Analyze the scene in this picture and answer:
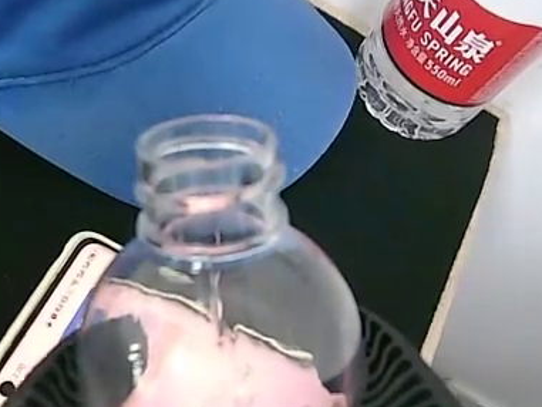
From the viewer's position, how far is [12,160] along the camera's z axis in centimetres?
23.9

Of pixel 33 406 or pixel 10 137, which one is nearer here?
pixel 33 406

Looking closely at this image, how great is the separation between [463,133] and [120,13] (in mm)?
172

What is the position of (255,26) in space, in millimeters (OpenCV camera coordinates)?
(-6, -69, 255)

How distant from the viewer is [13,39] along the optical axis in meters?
0.210

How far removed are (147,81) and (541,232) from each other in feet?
1.001

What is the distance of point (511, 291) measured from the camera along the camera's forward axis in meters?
0.500

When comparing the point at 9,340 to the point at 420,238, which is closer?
the point at 9,340

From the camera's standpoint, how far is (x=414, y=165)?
0.961ft

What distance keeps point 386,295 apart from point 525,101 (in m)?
0.156

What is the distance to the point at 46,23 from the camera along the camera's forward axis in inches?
8.18

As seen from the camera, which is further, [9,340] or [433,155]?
[433,155]

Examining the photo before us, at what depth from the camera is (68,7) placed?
20.6 cm

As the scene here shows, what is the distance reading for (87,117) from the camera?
0.768 feet

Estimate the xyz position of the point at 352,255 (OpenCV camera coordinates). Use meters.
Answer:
(0.033, 0.021, 0.265)

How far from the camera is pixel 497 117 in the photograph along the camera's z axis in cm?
32.6

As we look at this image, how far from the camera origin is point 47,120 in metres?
0.233

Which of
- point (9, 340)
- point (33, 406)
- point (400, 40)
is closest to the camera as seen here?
point (33, 406)

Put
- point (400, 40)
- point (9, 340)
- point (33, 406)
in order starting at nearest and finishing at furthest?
point (33, 406) < point (9, 340) < point (400, 40)

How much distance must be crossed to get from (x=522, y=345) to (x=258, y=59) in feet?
1.351

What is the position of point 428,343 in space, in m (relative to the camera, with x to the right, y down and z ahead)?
(0.064, 0.057, 0.262)
